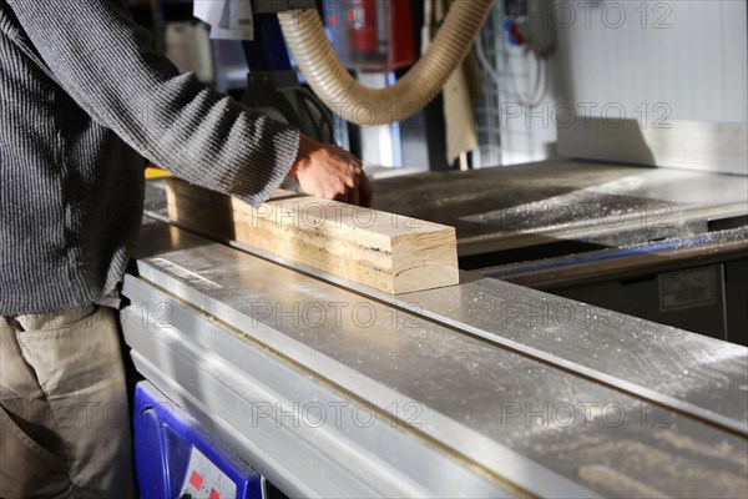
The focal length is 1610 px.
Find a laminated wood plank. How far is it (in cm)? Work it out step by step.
Location: (327, 236)
Endpoints: (170, 201), (456, 266)
Size in the image = √((456 − 170)² + (266 − 201)²) = 293 px
Real size ≈ 38.0 cm
Distance from the camera = focal length × real size / size in the image = 1610 × 38.0 / 293 = 208.8 cm
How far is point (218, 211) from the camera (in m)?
2.451
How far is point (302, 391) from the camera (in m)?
1.780
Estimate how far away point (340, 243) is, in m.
2.064
